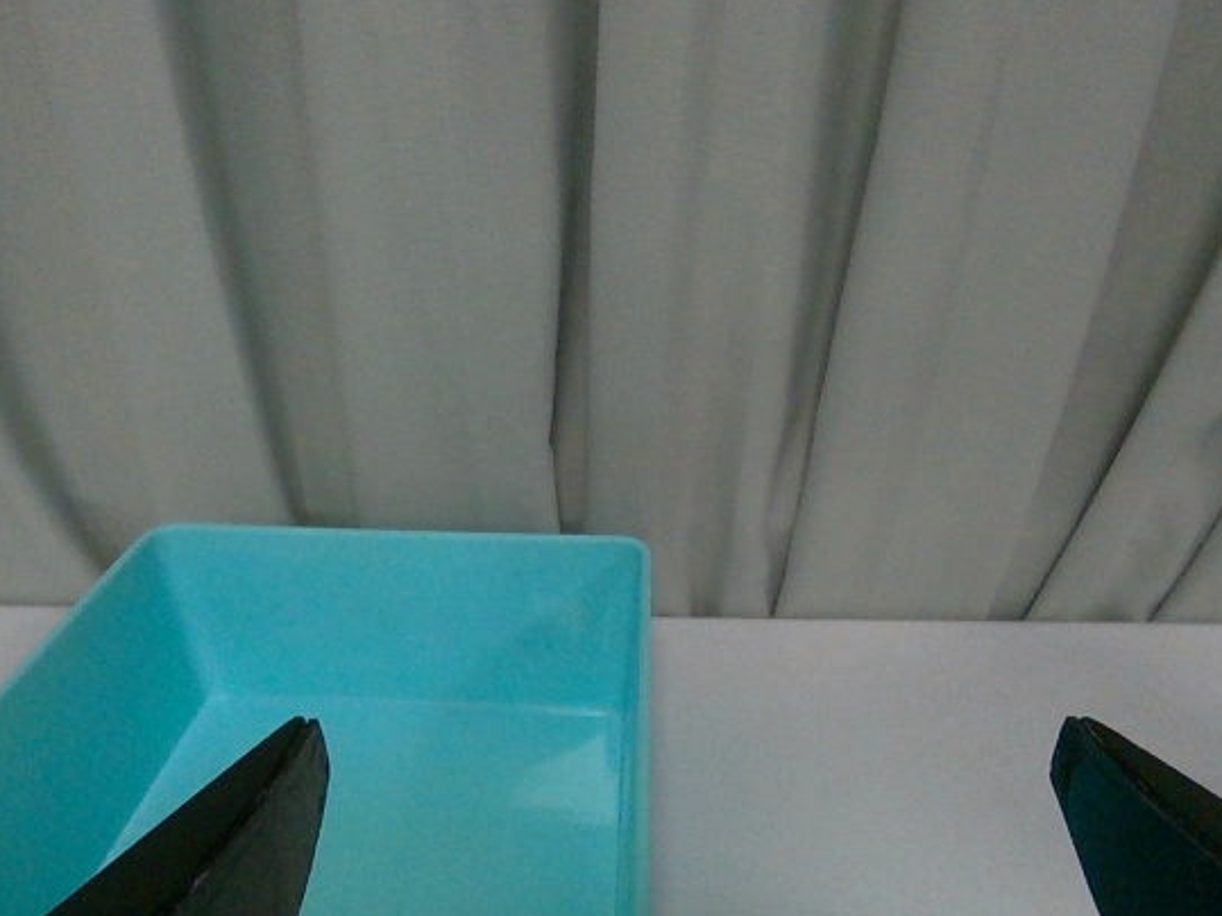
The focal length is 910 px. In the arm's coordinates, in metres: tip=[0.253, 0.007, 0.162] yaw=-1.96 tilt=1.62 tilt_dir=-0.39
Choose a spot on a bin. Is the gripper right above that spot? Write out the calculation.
Bin: pixel (416, 724)
Where the gripper would land: below the image
Error right in the image ≈ -0.095 m
Error up in the image ≈ 0.292 m
Image right, in the arm's axes = (cos(yaw), sin(yaw)) = (cos(-1.96), sin(-1.96)) = (-0.379, -0.925)
Image up, in the arm's axes = (-sin(yaw), cos(yaw)) = (0.925, -0.379)
Move = error right × image right + error up × image up = -0.095 × (-0.379, -0.925) + 0.292 × (0.925, -0.379) = (0.306, -0.023) m
Goal = tip + move = (0.253, 0.007) + (0.306, -0.023) = (0.559, -0.016) m
Length of the move = √(0.306² + (-0.023)²) = 0.307 m
Lined up (within 0.02 m)? 0.307 ≥ 0.02, so no
